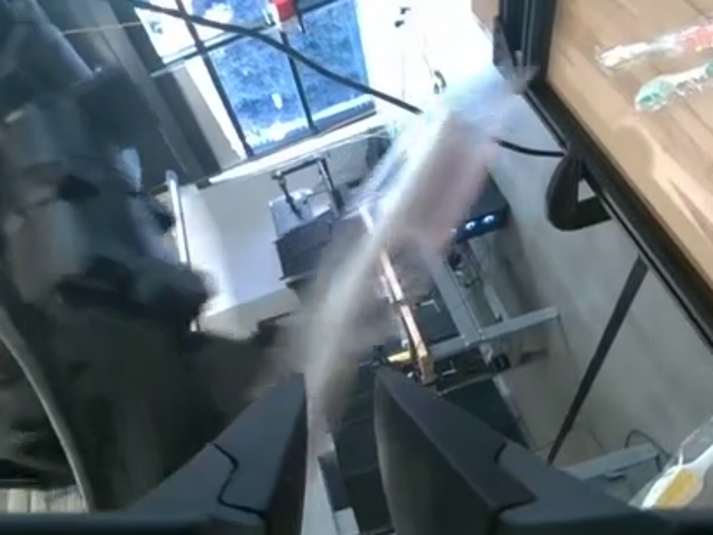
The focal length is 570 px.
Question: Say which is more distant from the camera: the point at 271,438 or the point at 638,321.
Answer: The point at 638,321

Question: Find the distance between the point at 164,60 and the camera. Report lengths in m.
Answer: About 4.6 meters

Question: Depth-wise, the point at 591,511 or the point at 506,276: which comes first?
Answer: The point at 591,511

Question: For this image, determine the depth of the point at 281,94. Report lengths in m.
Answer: About 5.1 meters

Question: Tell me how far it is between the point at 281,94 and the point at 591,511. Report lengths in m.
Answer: About 5.4 meters

